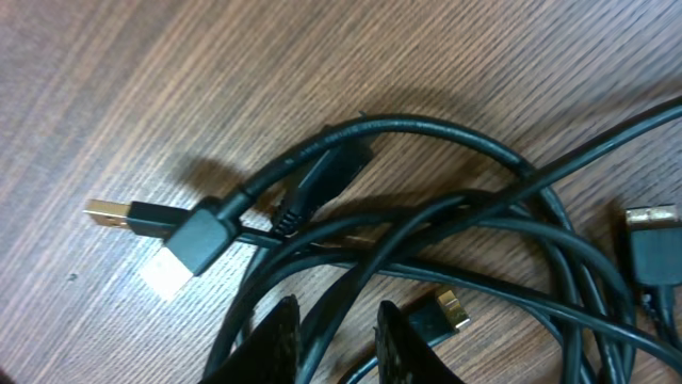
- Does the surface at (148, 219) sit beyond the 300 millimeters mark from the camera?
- no
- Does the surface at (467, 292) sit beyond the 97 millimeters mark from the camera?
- yes
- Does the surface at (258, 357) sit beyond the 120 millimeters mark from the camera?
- no
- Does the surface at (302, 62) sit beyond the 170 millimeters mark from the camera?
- no
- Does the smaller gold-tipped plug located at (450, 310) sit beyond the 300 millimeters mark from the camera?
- no
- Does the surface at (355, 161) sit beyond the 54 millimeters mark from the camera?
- yes
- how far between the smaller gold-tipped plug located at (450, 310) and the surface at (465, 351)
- 23 millimeters
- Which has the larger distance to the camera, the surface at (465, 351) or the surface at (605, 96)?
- the surface at (465, 351)
